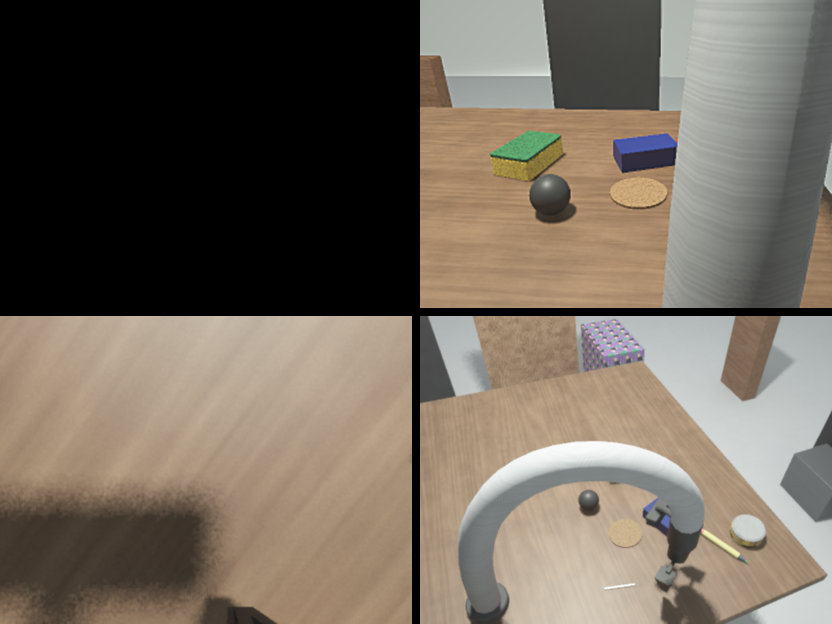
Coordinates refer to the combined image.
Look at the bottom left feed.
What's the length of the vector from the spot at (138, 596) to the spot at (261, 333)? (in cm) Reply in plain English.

Straight-line distance, the spot at (138, 596) to the spot at (261, 333): 8.6 cm.

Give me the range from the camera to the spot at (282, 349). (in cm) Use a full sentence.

The range from the camera to the spot at (282, 349) is 16.8 cm.

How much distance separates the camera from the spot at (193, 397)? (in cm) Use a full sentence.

The range from the camera to the spot at (193, 397) is 16.9 cm.

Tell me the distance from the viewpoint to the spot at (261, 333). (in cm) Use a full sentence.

The image puts the spot at (261, 333) at a depth of 16.7 cm.

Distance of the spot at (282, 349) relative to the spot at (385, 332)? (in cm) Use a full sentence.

The straight-line distance between the spot at (385, 332) and the spot at (282, 349) is 3.0 cm.

